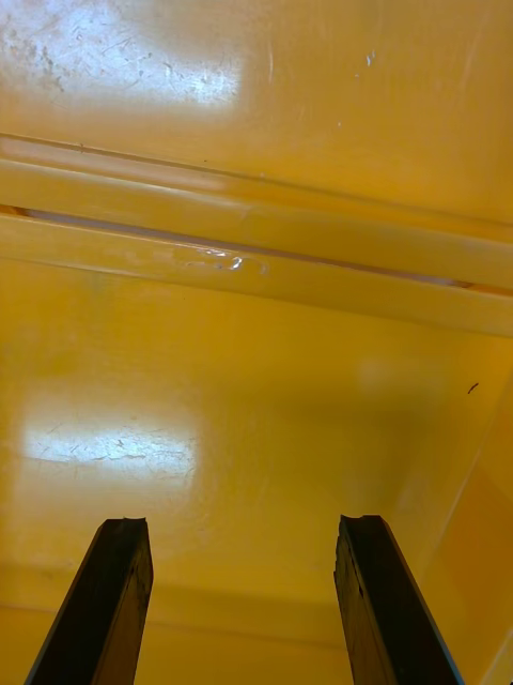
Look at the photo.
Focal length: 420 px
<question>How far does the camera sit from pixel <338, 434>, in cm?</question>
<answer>23.9 cm.</answer>
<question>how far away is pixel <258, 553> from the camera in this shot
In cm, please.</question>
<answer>27.3 cm.</answer>
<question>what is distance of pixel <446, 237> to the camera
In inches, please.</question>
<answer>5.3 in.</answer>
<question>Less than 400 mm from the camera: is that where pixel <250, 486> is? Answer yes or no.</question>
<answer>Yes.</answer>
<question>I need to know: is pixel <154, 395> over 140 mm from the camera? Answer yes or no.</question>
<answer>Yes.</answer>
